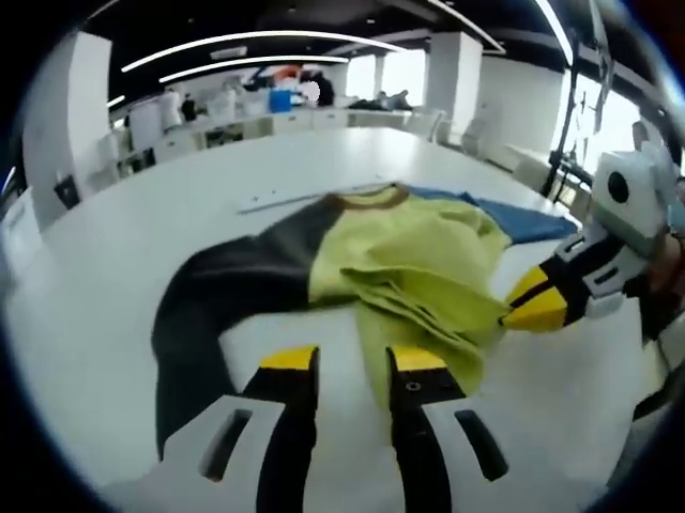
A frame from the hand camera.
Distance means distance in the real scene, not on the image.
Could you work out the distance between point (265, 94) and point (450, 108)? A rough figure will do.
Straight line: 128 inches.

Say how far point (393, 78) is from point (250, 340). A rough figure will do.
Best guess: 236 inches.

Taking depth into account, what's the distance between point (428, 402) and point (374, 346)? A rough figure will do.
That's roughly 3 inches.

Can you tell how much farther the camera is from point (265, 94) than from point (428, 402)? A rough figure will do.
Estimated 64 inches.

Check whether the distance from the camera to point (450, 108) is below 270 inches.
Yep.

